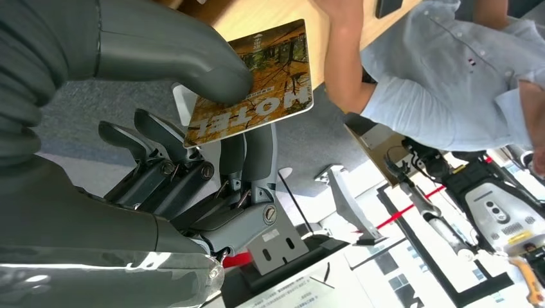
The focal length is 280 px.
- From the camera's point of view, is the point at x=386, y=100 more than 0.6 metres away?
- No.
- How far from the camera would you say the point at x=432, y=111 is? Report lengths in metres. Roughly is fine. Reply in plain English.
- The range from the camera to the point at x=432, y=111 is 0.50 metres.
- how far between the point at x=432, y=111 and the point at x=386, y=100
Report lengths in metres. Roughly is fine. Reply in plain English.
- The real-world distance between the point at x=432, y=111 and the point at x=386, y=100 is approximately 0.08 metres.
